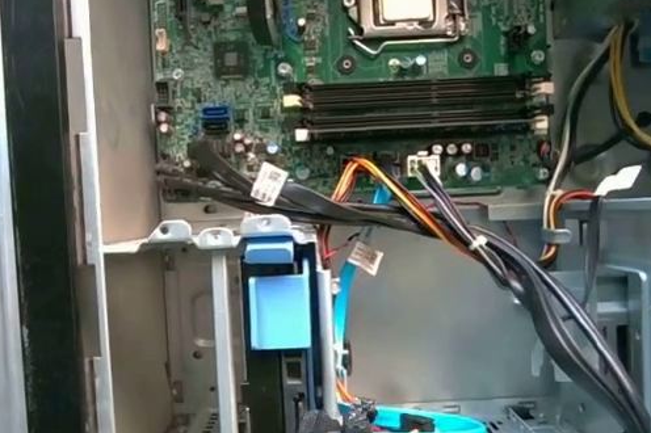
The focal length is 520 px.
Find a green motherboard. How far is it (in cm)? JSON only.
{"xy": [214, 66], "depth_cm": 31.9}
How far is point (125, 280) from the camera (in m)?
0.27
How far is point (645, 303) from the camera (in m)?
0.24
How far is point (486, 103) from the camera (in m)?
0.31
